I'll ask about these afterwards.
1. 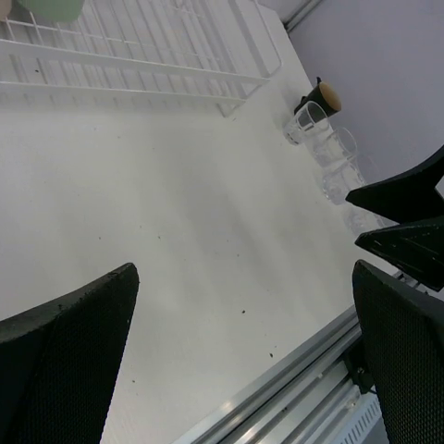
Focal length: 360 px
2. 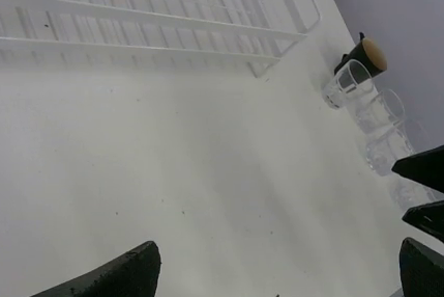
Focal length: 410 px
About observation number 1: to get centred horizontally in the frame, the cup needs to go left.
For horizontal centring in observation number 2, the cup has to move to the left.
